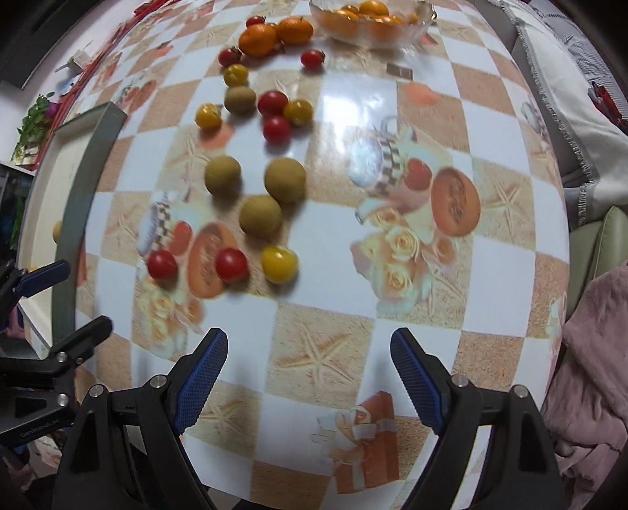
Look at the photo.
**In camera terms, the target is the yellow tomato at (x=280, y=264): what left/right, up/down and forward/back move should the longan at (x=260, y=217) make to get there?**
0.012 metres right, 0.027 metres down, 0.000 metres forward

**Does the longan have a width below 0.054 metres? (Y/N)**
Y

